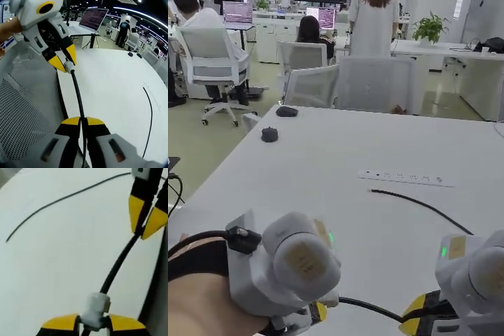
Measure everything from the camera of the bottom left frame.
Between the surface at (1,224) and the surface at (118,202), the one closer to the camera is the surface at (118,202).
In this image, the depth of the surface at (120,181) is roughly 47.0 cm.
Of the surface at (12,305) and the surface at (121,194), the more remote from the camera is the surface at (121,194).
